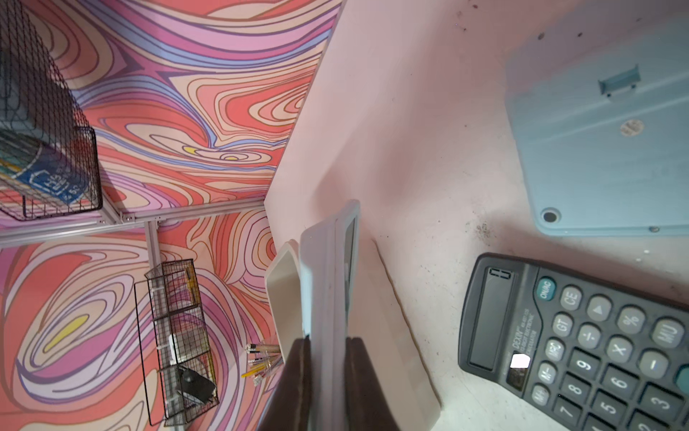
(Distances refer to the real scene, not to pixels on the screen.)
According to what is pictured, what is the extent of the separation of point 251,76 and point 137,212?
1.971ft

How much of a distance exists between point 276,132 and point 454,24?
49.4 centimetres

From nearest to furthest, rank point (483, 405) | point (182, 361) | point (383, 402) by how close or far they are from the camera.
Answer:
point (383, 402) < point (483, 405) < point (182, 361)

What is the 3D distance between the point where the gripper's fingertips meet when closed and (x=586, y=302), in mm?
200

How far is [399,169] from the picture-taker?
331mm

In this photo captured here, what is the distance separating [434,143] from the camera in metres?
0.28

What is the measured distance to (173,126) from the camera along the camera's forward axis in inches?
21.06

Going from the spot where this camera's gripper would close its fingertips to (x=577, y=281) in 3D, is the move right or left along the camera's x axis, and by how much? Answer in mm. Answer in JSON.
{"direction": "right", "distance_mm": 179}

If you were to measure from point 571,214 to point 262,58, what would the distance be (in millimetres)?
500

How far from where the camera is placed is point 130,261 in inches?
28.87

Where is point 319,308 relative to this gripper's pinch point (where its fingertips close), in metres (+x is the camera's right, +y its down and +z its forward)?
(-0.006, -0.013, 0.010)

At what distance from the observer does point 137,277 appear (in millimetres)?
725

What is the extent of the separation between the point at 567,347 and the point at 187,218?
0.96m

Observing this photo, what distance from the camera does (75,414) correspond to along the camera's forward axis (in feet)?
1.90

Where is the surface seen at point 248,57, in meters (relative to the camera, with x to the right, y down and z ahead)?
(-0.155, -0.272, 0.446)

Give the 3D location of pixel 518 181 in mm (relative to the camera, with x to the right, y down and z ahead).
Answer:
(167, -28, 216)

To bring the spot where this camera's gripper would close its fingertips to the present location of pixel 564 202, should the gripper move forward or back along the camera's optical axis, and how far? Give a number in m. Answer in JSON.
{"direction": "forward", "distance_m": 0.085}

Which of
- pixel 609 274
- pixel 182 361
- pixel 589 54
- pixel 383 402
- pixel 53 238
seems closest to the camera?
pixel 383 402

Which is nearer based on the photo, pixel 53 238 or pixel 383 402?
pixel 383 402

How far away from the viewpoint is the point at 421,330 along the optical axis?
34.2cm

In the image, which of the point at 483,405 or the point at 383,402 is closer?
the point at 383,402

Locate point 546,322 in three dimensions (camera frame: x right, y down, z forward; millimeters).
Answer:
(173, 81, 194)

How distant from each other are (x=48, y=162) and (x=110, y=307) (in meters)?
0.54

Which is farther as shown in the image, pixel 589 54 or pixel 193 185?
pixel 193 185

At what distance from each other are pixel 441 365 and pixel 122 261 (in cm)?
87.6

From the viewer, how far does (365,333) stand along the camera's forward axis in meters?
0.30

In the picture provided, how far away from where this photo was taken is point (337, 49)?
15.99 inches
